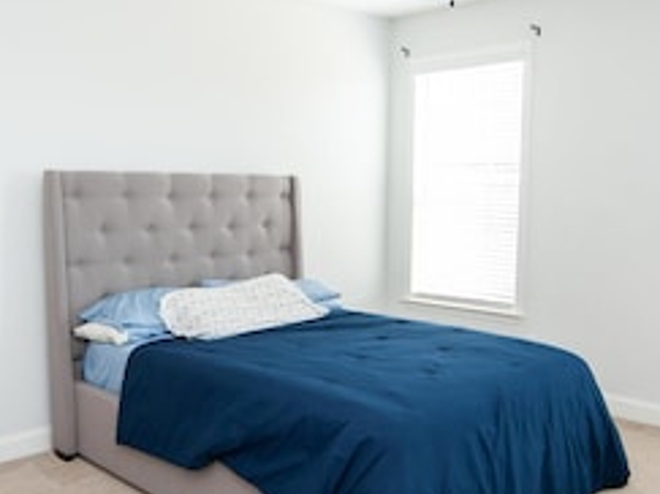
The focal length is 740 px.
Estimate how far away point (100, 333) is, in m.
3.58
